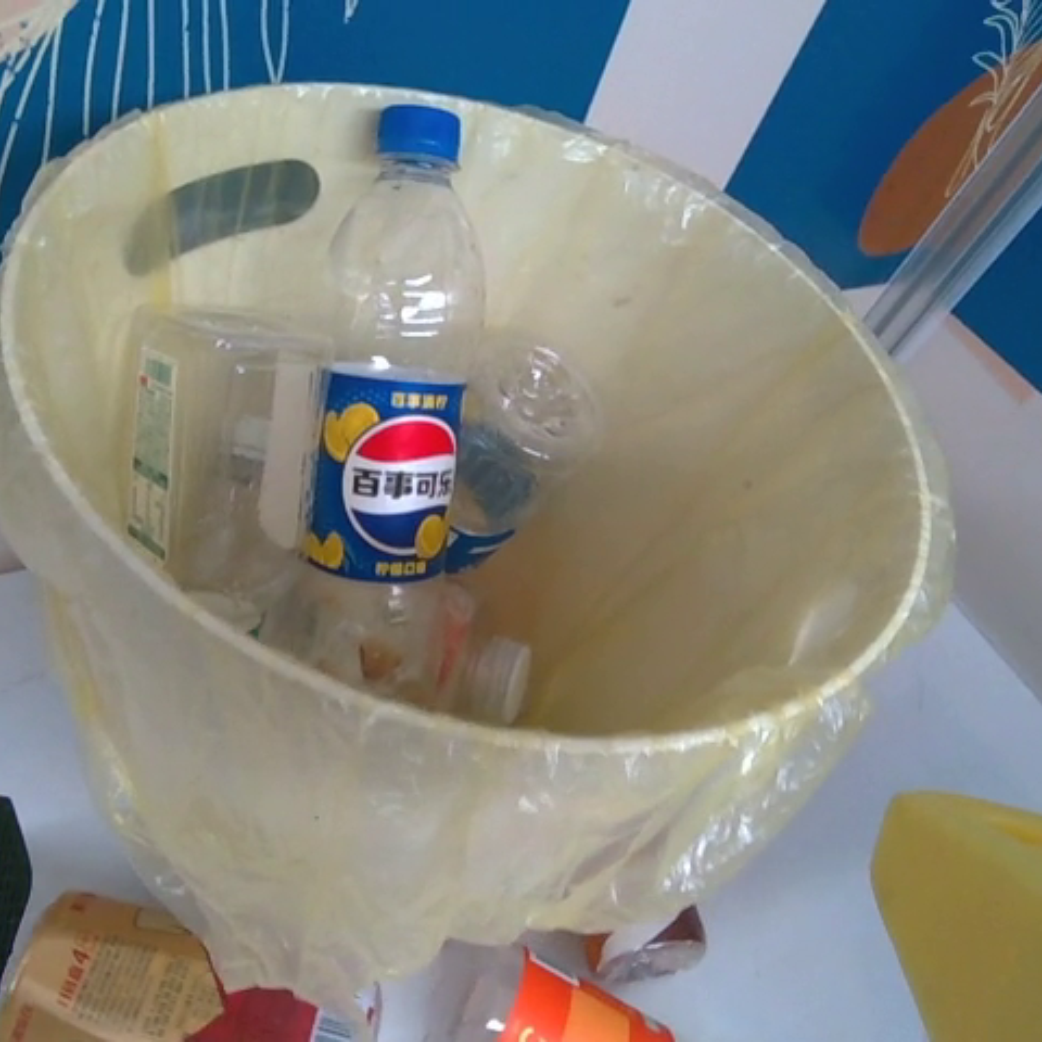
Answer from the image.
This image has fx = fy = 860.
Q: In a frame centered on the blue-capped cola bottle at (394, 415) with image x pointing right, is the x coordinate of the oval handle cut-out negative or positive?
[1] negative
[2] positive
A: 1
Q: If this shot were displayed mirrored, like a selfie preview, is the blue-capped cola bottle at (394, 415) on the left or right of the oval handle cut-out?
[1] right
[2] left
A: 2
